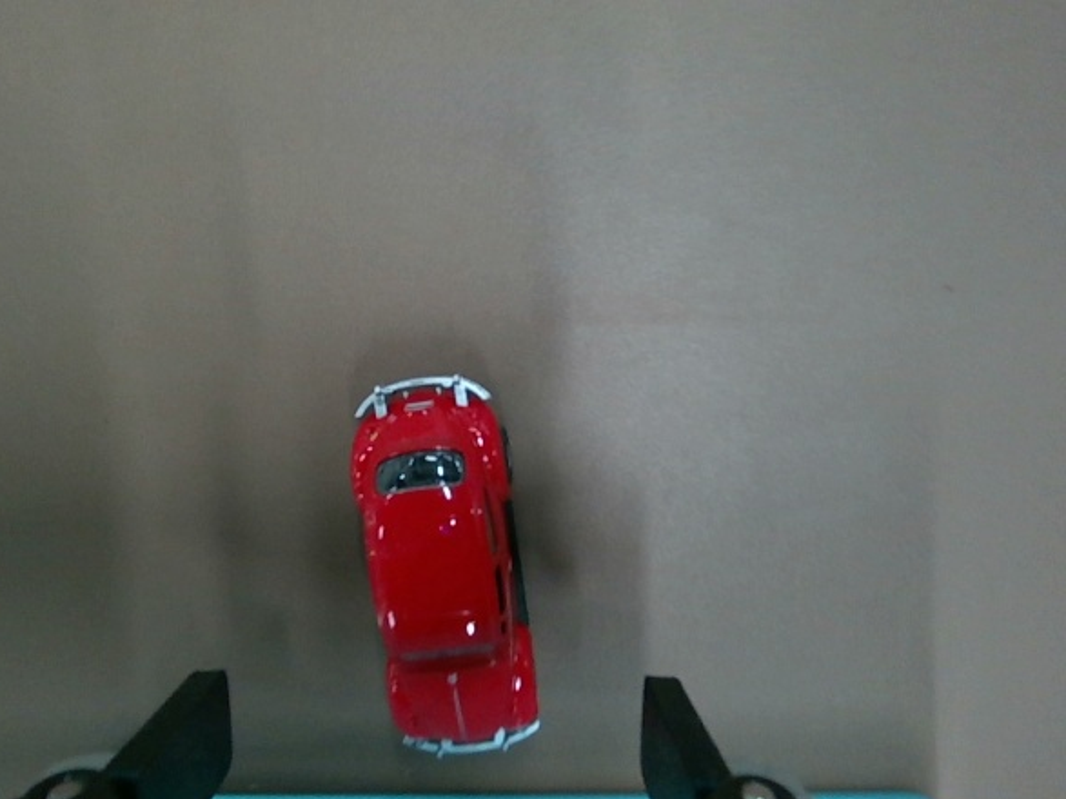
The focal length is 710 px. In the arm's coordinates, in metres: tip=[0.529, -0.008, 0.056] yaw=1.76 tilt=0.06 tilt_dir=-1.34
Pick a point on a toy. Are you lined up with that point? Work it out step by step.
Toy: at (431, 449)
Where the gripper would land: (453, 650)
Offset right in the picture ≈ -0.005 m
Offset up in the picture ≈ 0.054 m
Picture right, in the arm's axes = (cos(yaw), sin(yaw)) = (cos(1.76), sin(1.76)) = (-0.188, 0.982)
Picture up, in the arm's axes = (-sin(yaw), cos(yaw)) = (-0.982, -0.188)
Move = offset right * picture right + offset up * picture up = -0.005 * (-0.188, 0.982) + 0.054 * (-0.982, -0.188) = (-0.052, -0.015) m
Goal = tip + move = (0.529, -0.008) + (-0.052, -0.015) = (0.477, -0.023) m
Length of the move = sqrt((-0.052)^2 + (-0.015)^2) = 0.054 m
Lined up (within 0.02 m)? 0.054 >= 0.02, so no
